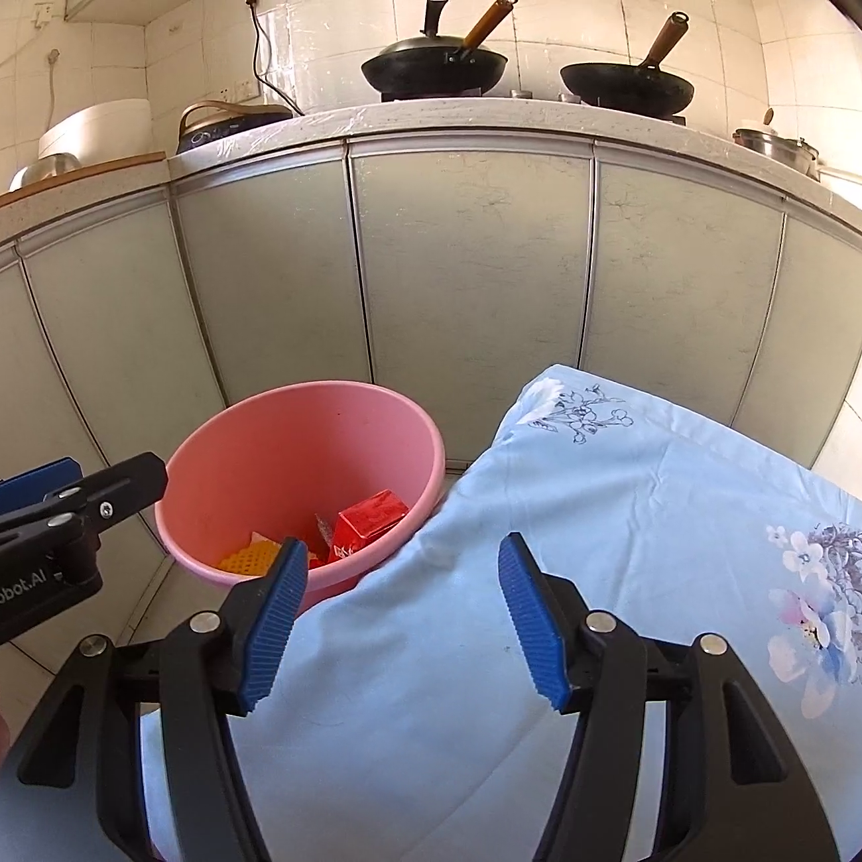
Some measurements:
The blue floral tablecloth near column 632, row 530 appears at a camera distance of 9 inches.
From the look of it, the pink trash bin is 15 inches from the camera.
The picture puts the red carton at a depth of 9 inches.
